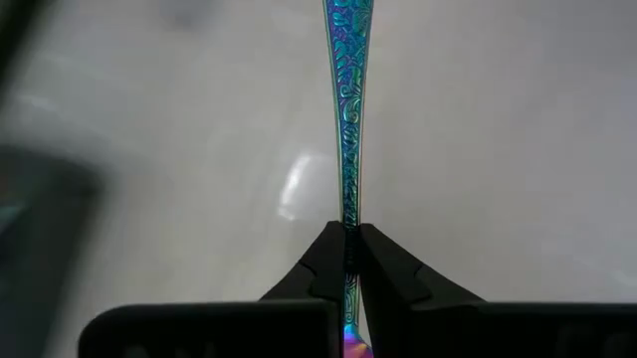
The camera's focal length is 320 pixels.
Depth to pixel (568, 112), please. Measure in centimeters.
23.2
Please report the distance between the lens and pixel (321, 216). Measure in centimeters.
23.5
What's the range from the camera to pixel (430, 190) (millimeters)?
232
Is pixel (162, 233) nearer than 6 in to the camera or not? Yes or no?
No.
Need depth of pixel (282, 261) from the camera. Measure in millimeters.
234
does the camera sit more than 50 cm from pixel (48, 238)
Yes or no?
No.
